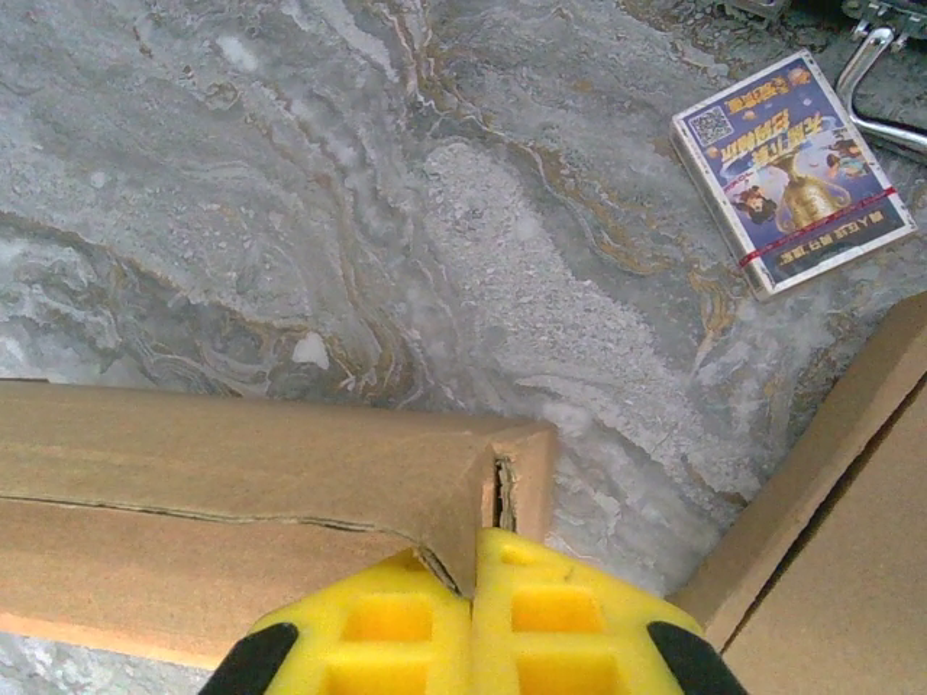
Input: What's the end-to-end length of the small colourful card pack in cm? Answer in a sentence.
Output: I make the small colourful card pack about 8.8 cm.
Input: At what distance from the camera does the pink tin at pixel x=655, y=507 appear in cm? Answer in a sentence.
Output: I don't see a pink tin.
Input: Compute the depth of the flat tan cardboard sheet at pixel x=848, y=556 in camera coordinates. [cm] Tell me briefly.
Output: 18.7 cm from the camera.
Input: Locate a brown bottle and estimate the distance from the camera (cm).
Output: I don't see a brown bottle.
